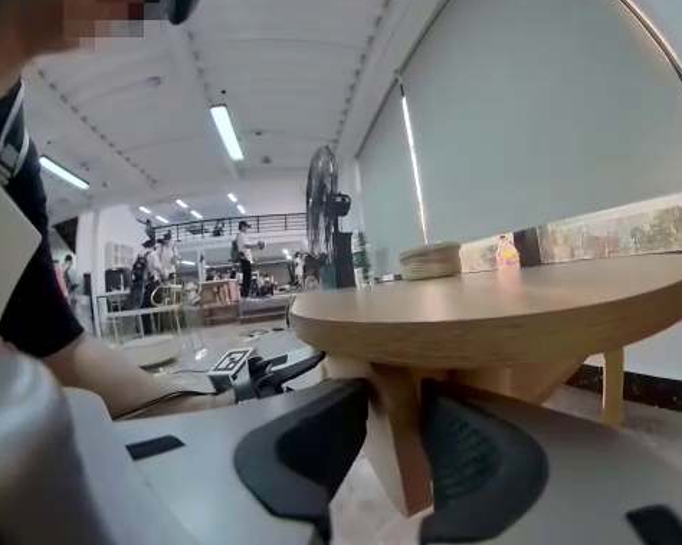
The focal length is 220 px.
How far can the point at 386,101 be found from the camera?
2316 mm

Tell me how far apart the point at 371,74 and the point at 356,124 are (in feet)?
3.10

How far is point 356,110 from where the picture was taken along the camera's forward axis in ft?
8.74

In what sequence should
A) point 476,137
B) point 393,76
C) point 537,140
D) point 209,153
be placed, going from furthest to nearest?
point 209,153
point 393,76
point 476,137
point 537,140

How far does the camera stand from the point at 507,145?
2.790 ft

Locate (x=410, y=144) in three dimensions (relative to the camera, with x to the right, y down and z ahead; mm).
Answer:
(635, -1266, 1866)

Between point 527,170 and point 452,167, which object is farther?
point 452,167

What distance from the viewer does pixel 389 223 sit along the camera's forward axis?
2.59m

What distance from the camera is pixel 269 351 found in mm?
1956

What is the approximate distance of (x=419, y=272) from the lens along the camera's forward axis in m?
0.62

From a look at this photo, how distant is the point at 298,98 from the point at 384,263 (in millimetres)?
2691

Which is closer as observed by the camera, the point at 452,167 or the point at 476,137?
the point at 476,137

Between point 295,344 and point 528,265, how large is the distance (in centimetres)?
203.6

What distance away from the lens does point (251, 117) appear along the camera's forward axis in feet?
9.68

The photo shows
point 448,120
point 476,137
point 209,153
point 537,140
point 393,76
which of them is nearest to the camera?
point 537,140

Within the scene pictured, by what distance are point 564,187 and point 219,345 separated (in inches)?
122.18

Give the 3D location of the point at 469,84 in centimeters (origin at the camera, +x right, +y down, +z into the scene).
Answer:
(78.2, -127.8, 99.9)

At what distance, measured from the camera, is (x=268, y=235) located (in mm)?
5236

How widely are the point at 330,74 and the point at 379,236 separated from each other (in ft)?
7.53

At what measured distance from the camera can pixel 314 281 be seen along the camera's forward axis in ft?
14.19

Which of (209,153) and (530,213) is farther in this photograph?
(209,153)

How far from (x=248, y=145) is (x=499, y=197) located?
4.20 meters

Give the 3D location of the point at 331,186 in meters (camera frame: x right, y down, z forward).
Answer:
(-0.087, -0.657, 1.622)
